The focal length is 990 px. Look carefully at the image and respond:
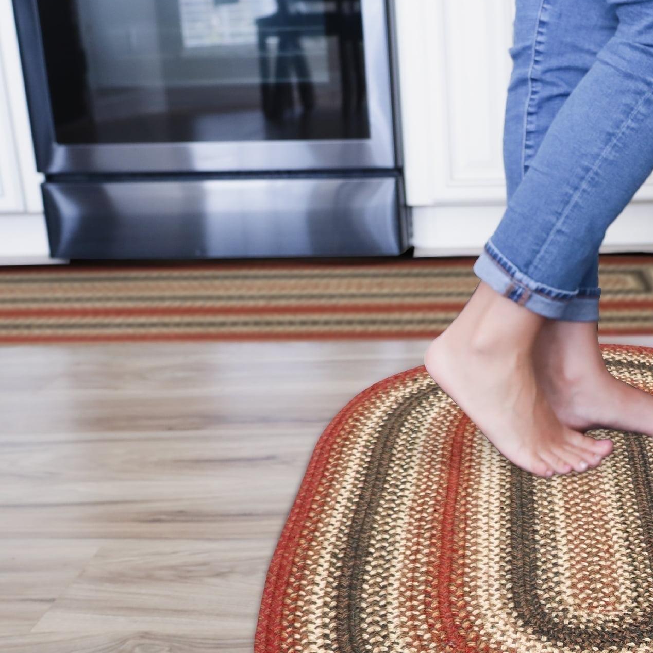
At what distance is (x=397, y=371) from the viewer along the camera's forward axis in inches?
51.9

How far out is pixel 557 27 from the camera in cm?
94

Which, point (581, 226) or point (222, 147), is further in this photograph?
point (222, 147)

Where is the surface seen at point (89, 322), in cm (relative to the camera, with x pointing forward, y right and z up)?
(163, -39, 1)

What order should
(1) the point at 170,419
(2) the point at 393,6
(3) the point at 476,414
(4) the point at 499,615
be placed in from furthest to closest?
(2) the point at 393,6 > (1) the point at 170,419 > (3) the point at 476,414 > (4) the point at 499,615

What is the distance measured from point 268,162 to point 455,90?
363 millimetres

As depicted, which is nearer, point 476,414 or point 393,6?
point 476,414

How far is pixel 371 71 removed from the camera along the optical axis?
175cm

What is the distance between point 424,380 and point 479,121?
27.6 inches

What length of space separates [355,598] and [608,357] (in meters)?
0.61

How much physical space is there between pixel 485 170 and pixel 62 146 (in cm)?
80

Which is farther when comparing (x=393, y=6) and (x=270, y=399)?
(x=393, y=6)

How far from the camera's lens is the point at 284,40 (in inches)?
69.8

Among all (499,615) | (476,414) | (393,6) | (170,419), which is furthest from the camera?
(393,6)

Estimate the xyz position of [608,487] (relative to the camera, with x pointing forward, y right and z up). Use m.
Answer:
(0.95, 0.27, -0.15)

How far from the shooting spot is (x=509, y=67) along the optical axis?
1.74 meters

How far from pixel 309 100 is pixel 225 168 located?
20 cm

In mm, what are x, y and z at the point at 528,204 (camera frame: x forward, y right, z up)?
(875, 179, 108)

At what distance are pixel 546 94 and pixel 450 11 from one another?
0.84 m

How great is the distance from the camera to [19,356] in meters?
1.49

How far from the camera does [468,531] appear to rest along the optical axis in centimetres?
89

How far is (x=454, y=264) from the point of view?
6.00 ft

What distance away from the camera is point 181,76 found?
1.83 m
